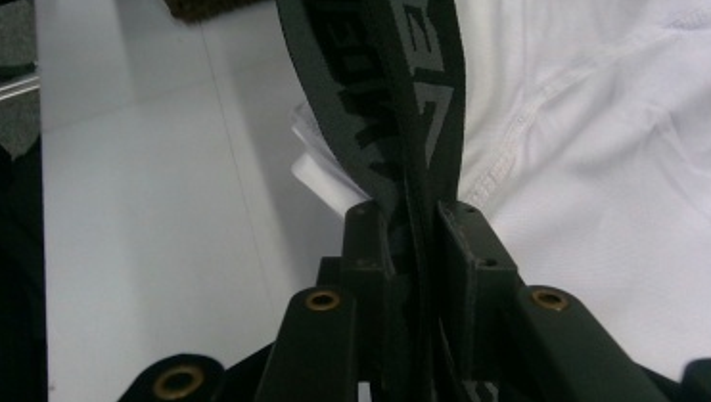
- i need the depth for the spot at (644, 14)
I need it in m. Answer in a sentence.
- It's 0.234 metres away.
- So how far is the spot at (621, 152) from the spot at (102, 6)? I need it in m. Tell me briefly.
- Around 0.340 metres, point to point.
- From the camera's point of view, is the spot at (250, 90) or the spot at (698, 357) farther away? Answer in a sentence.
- It's the spot at (250, 90).
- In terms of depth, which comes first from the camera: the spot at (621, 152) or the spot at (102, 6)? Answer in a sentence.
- The spot at (621, 152) is closer to the camera.
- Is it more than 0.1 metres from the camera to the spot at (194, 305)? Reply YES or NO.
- YES.
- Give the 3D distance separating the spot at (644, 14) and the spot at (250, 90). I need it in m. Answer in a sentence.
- It comes to 0.234 metres.
